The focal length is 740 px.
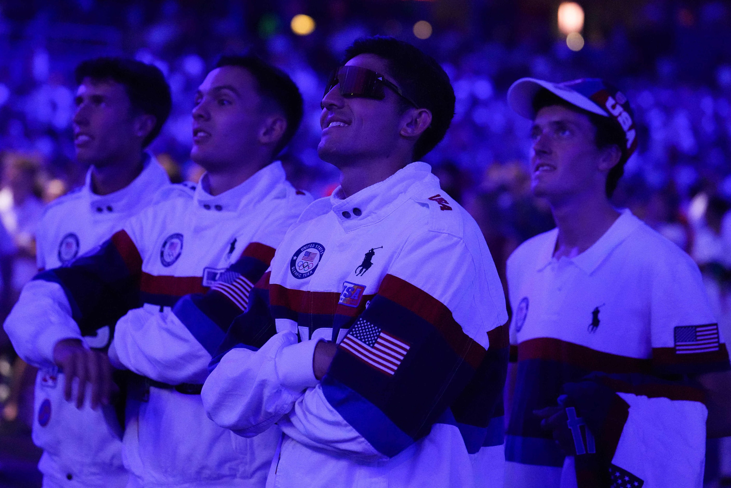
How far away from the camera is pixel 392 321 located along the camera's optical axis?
1.63 metres

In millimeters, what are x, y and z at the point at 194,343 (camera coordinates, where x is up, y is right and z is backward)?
(-300, -514, -2215)

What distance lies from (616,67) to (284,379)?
19333 millimetres

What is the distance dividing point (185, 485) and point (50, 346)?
0.62 meters

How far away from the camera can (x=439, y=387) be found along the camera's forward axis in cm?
164

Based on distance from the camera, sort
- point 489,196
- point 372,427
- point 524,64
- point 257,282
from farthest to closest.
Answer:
point 524,64 → point 489,196 → point 257,282 → point 372,427

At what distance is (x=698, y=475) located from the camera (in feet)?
7.11

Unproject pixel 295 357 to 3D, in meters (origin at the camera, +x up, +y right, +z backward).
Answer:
(-0.26, -0.16, -1.69)

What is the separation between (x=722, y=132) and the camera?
16562mm

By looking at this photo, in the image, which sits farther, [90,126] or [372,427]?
[90,126]

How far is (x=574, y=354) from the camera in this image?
97.0 inches

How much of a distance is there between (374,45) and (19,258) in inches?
207

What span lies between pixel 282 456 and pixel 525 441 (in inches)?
41.4

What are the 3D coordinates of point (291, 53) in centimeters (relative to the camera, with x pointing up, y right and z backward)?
(372, -144, -1441)

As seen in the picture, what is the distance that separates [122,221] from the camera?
317 cm

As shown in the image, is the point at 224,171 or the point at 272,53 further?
the point at 272,53

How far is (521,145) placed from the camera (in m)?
15.0

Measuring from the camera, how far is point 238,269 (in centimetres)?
239

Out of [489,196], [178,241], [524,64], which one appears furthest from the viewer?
[524,64]

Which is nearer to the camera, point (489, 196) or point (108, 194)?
point (108, 194)

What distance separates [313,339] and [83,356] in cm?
87

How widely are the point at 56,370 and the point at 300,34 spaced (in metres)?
14.2

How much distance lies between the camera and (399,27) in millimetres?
18609
